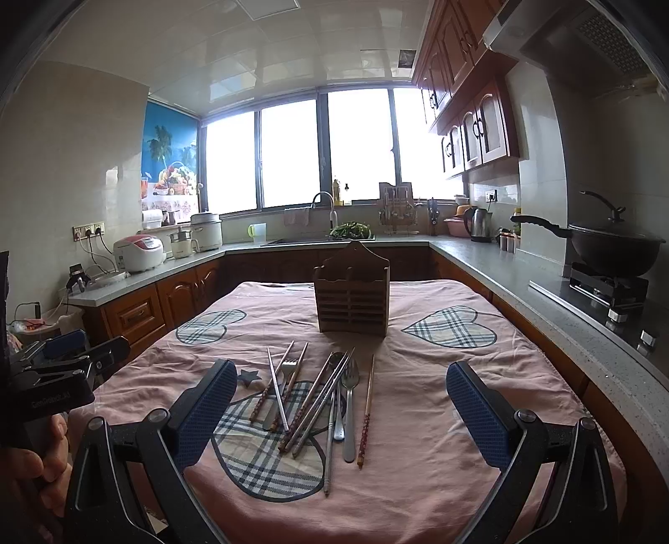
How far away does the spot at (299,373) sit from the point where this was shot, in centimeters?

about 39.9 centimeters

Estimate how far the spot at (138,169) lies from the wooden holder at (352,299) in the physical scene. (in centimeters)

about 195.9 centimeters

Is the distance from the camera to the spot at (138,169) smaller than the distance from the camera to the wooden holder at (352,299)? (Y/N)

N

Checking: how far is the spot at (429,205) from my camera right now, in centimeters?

about 184.9 centimeters

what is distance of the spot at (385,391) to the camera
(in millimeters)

about 340 millimeters

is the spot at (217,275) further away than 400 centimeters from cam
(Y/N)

N

